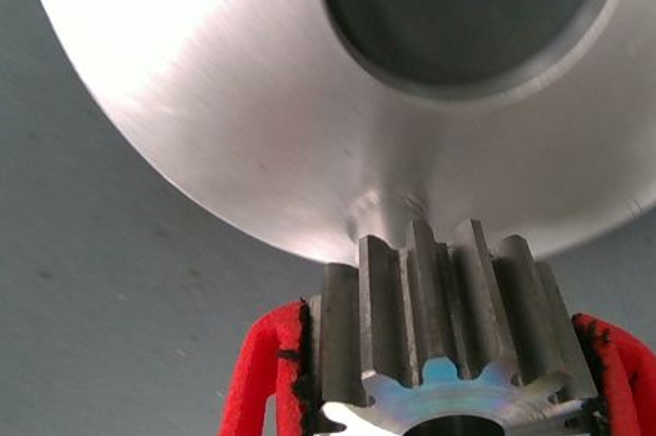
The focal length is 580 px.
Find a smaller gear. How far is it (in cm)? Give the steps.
Pixel: (454, 389)
Edge pixels: (314, 367), (586, 364)
Size in the image = √((586 - 314)² + (367 - 364)²) = 272 px
Real size ≈ 3.6 cm
Distance from the camera = focal length · real size / size in the image = 580 · 3.6 / 272 = 7.7 cm
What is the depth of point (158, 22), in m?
0.090
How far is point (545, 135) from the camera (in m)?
0.109
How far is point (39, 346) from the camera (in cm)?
14.7
